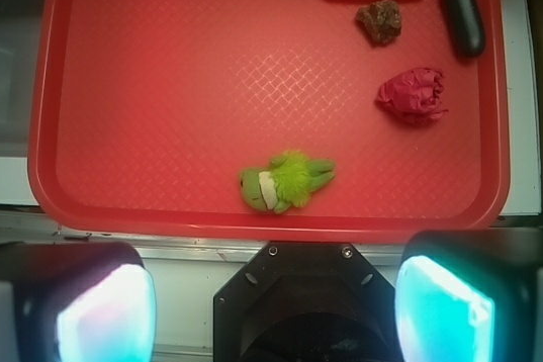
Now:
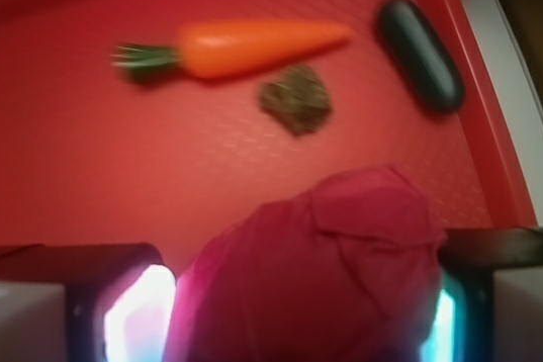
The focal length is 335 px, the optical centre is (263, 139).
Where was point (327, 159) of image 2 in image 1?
[387, 65]
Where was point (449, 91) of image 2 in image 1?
[475, 43]
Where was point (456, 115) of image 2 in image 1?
[476, 61]
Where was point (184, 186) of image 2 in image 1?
[297, 55]
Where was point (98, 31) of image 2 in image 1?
out of view
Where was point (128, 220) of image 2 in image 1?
[258, 65]
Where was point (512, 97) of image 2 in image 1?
[516, 67]
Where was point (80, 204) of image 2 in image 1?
[231, 47]
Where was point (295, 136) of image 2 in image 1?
[372, 45]
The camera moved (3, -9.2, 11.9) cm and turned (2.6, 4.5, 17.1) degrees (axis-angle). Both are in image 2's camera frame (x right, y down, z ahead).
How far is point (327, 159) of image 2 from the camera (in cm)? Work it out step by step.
Same point in image 1: (387, 65)
Lens distortion: small
Without the rotation = (387, 65) rotated by (-2.6, -4.5, -17.1) degrees = (333, 54)
Parallax in y = 54 - 159 = -105 px
Pixels from centre = 54 - 139 = -85 px
Depth = (focal length · move down - pixels from centre · move ahead) / parallax = (335 · (-9.2) - (-85) · 11.9) / (-105) = (-3082 - (-1011.5)) / (-105) = -2070.5 / (-105) = 19.7 cm
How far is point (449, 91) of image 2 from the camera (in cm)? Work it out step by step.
Same point in image 1: (475, 43)
Lens distortion: too large to triangulate
Estimated depth ≈ 17.7 cm
